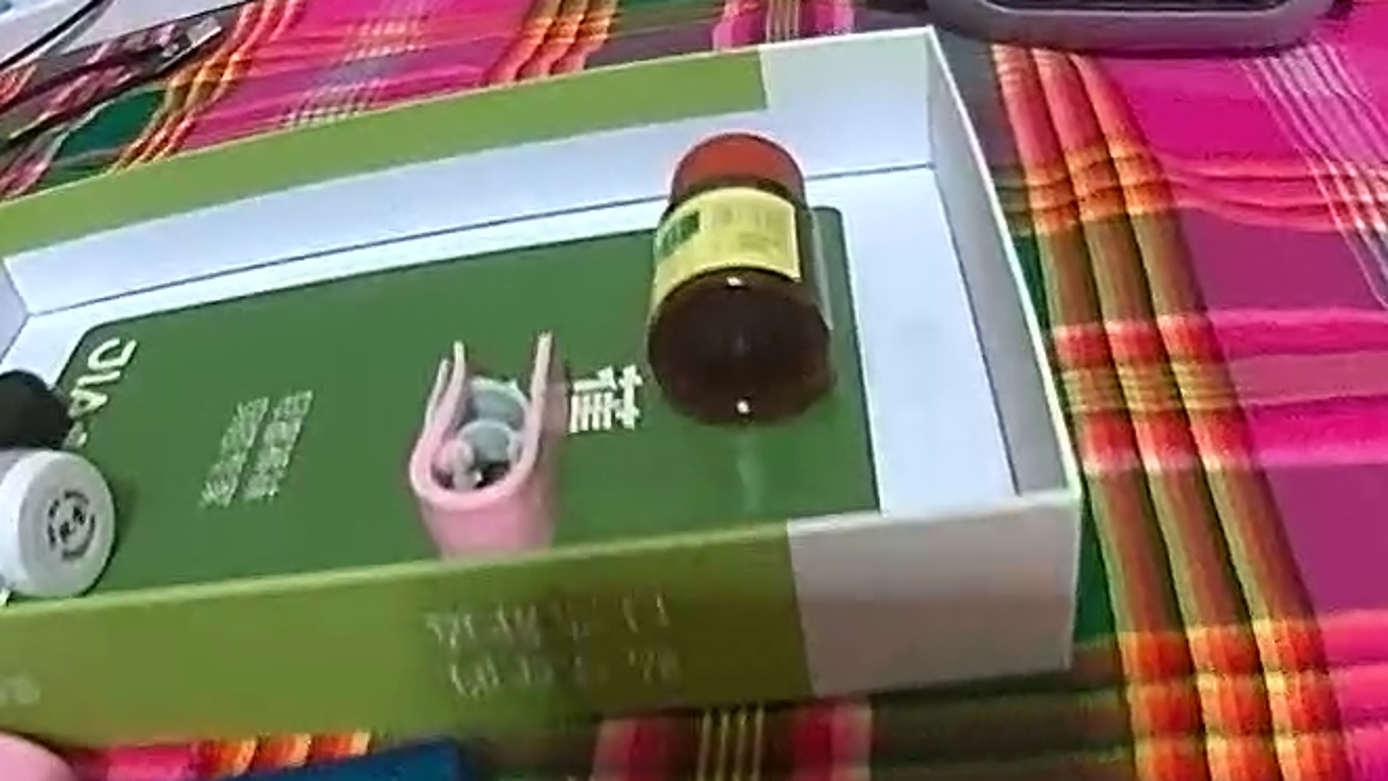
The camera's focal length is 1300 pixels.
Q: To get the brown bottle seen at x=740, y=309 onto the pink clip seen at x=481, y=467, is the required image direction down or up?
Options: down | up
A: down
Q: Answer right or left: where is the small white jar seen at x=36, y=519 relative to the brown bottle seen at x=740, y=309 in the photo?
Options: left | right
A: left
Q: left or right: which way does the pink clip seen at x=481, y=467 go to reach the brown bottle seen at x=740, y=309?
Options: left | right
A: right
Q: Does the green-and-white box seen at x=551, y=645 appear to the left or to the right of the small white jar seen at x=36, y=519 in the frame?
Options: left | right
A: right
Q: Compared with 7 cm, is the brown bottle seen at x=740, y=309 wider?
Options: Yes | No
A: No
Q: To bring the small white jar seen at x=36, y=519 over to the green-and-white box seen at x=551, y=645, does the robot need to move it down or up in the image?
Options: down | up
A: down
